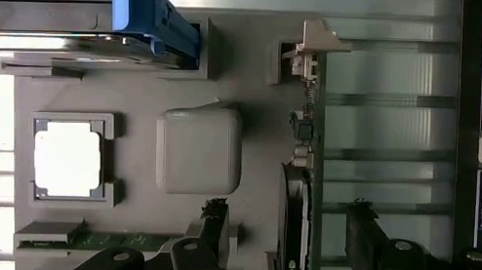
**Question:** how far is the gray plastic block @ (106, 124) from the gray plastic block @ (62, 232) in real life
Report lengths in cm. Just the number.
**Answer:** 7.5

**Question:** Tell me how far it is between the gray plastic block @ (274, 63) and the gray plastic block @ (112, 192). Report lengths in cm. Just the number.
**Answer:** 14.0

